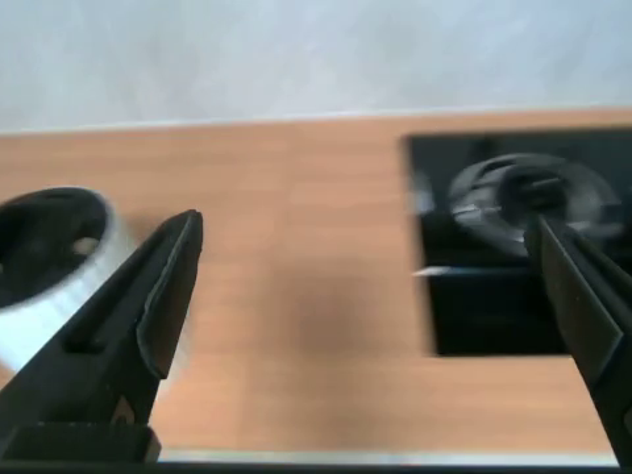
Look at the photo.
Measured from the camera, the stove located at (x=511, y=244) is 0.590 metres away.
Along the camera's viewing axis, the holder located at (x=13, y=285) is 0.344 metres out.
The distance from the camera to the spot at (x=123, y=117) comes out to 0.877 metres.
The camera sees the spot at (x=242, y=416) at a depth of 0.465 metres.
